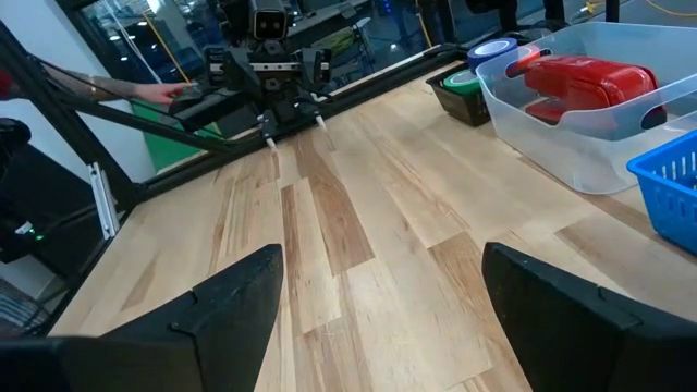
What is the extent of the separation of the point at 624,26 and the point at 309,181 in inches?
15.78

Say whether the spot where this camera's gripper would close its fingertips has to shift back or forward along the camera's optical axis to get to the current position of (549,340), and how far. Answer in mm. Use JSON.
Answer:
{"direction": "back", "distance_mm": 33}

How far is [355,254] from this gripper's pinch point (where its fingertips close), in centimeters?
23.6

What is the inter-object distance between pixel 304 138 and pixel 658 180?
0.544 meters

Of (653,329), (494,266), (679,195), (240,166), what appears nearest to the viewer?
(653,329)

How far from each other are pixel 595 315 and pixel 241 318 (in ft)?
0.229

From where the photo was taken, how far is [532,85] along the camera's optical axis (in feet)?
1.257

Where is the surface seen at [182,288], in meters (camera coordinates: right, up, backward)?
(-0.200, -0.106, -0.403)

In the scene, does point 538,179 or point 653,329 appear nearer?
point 653,329

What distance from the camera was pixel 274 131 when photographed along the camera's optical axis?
2.311ft

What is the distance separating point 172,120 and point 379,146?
80.6cm

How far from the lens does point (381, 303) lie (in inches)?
11.07

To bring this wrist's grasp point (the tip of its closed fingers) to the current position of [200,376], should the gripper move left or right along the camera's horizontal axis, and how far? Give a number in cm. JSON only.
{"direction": "left", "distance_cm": 3.7}

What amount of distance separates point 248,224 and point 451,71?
1.178 ft

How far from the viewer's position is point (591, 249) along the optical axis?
0.818ft

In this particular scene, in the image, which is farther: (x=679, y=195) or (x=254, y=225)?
(x=254, y=225)

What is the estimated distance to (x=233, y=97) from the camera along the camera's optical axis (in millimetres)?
1095

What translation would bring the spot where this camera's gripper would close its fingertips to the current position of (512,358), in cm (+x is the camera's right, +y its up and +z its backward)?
(8.4, -7.9, -10.0)

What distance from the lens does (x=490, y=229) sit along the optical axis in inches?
11.94

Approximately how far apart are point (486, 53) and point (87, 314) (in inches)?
23.63

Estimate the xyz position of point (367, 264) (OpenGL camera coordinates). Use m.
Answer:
(0.011, -0.063, -0.324)

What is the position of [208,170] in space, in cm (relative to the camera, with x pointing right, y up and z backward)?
(-30.1, 5.3, -71.8)

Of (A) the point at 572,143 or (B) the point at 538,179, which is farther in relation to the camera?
(B) the point at 538,179

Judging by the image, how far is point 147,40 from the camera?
3206 millimetres

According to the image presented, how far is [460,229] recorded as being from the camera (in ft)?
1.041

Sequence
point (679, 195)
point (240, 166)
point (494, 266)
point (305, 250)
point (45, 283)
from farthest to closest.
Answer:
point (45, 283) → point (240, 166) → point (305, 250) → point (679, 195) → point (494, 266)

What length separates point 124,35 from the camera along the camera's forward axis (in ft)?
10.355
